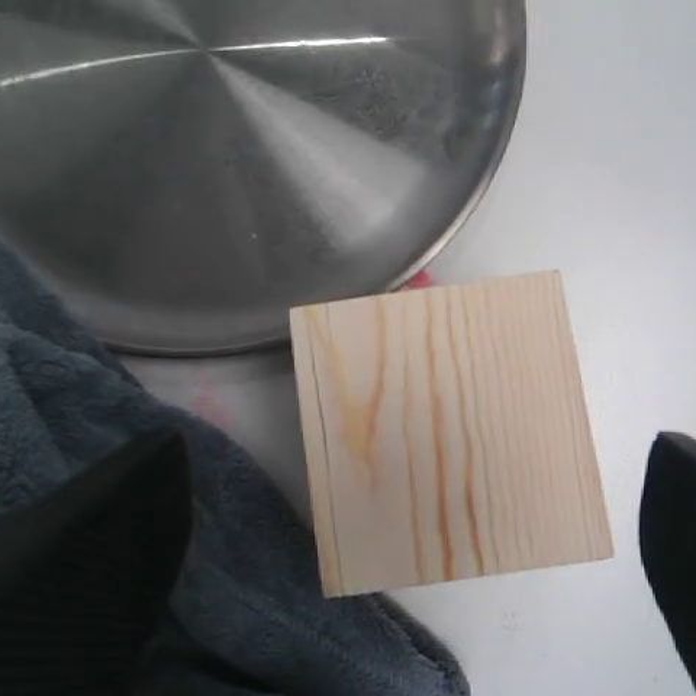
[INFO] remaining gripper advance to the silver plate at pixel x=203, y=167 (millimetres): 191
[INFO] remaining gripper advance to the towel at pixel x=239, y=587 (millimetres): 94
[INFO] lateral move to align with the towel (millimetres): 57 left
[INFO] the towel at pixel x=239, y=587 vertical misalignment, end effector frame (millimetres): 95 down
